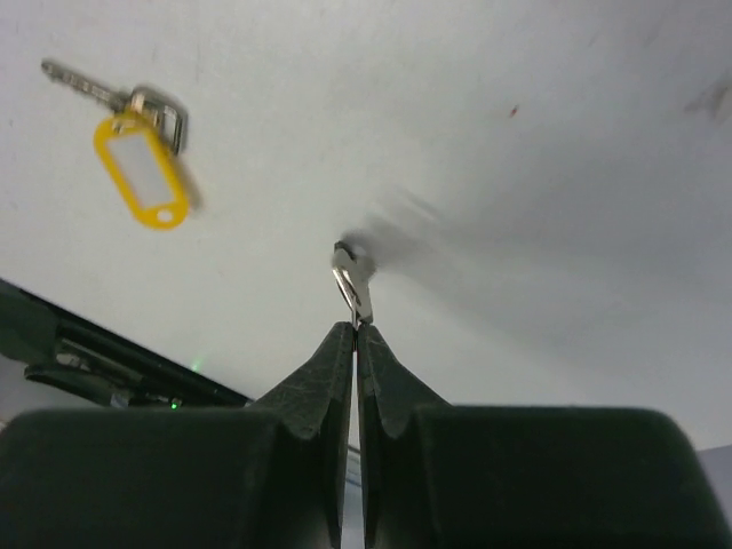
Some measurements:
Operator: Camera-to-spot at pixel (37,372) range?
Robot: 38.6 cm
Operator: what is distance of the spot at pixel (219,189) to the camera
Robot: 18.4 cm
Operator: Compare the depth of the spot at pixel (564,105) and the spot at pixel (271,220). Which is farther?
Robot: the spot at pixel (271,220)
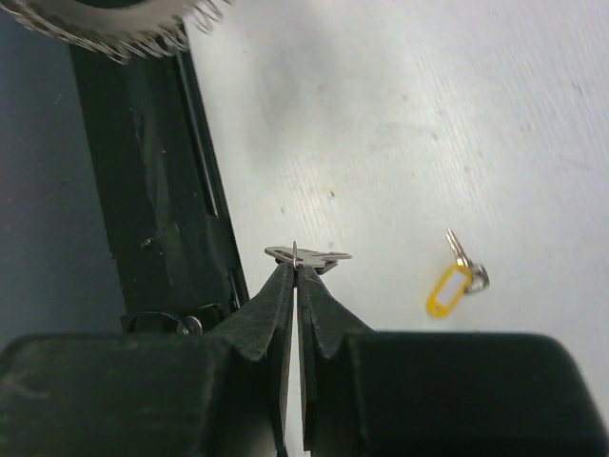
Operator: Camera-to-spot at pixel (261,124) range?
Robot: 37.0 cm
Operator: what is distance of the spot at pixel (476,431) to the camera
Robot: 2.9 cm
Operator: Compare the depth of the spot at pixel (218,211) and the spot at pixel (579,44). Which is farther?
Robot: the spot at pixel (218,211)
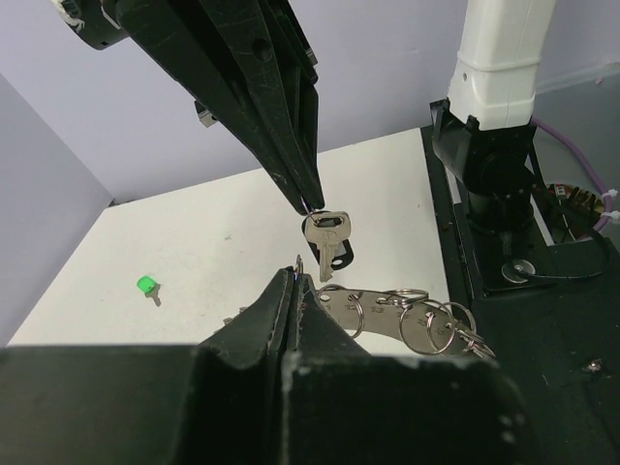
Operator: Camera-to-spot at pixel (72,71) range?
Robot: 68.7 cm
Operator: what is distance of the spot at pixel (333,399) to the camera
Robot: 3.1 cm
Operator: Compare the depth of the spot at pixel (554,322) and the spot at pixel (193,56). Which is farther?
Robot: the spot at pixel (554,322)
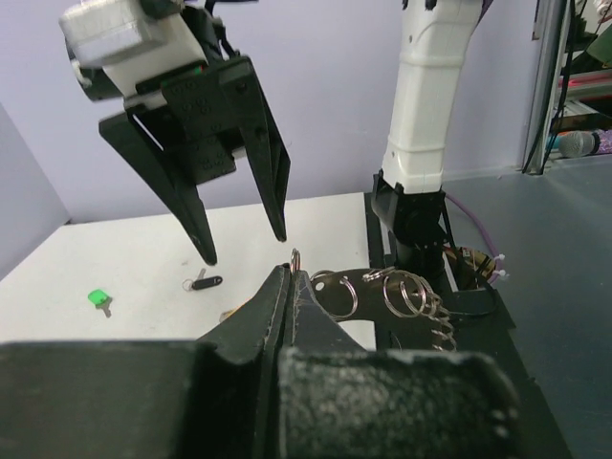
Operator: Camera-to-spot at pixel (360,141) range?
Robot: 74.1 cm
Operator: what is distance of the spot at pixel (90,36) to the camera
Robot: 18.8 cm
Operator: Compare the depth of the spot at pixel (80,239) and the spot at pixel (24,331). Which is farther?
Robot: the spot at pixel (80,239)
